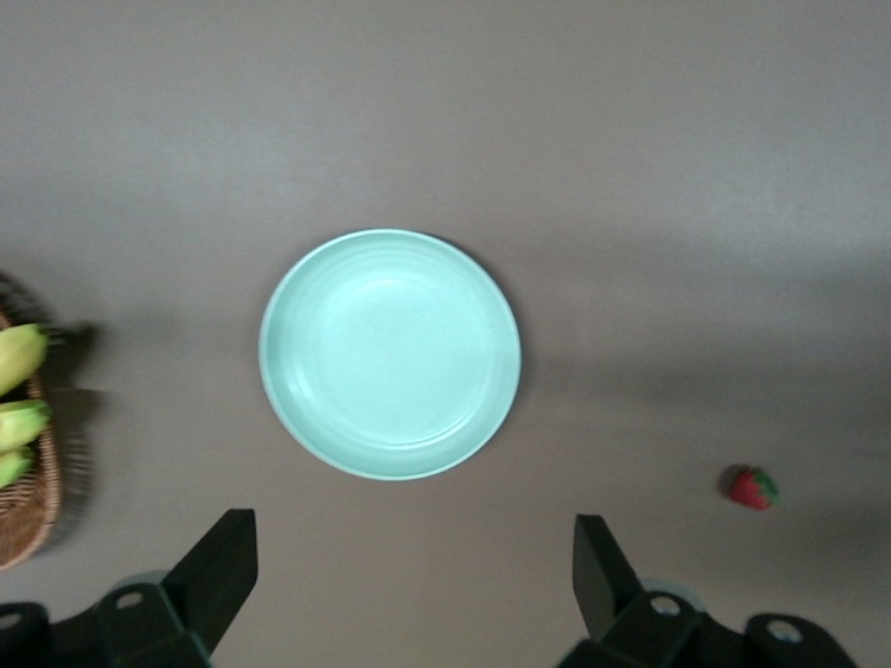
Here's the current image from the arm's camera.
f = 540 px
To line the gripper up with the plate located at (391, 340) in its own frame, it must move 3.9 centimeters up.
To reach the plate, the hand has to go left.
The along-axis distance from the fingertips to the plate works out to 26.8 centimeters.
